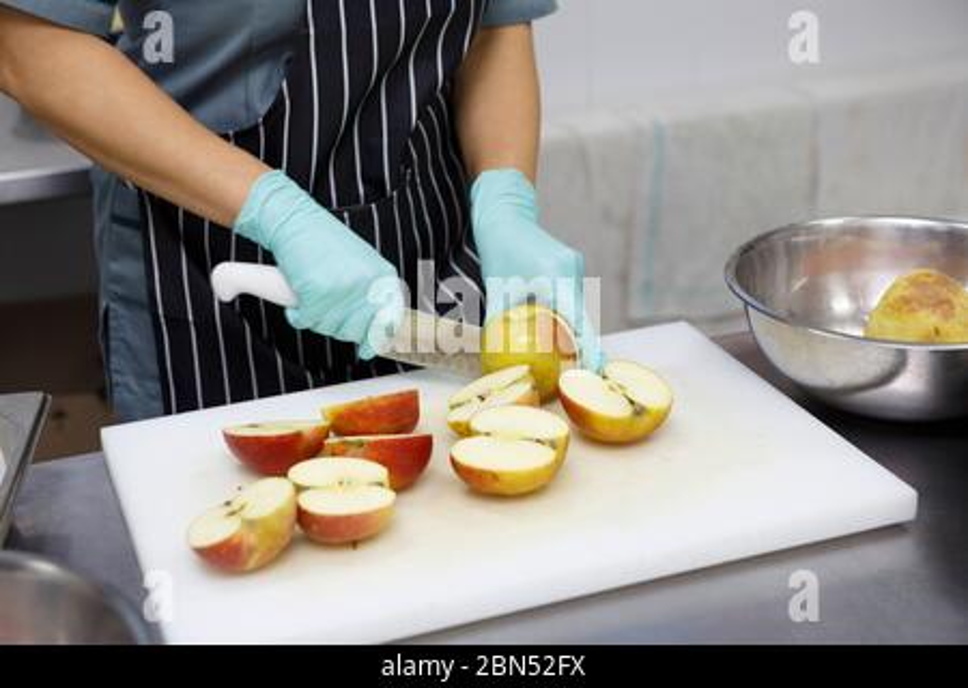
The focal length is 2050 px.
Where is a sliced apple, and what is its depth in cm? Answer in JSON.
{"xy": [616, 400], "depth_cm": 135.4}
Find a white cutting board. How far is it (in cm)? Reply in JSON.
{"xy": [504, 542], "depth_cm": 126.1}
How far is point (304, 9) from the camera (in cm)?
152.0
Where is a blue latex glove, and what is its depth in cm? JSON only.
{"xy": [528, 256], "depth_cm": 151.6}
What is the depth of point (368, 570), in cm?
123.8
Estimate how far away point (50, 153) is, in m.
1.973
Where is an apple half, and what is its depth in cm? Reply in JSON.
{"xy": [510, 450], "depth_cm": 130.1}
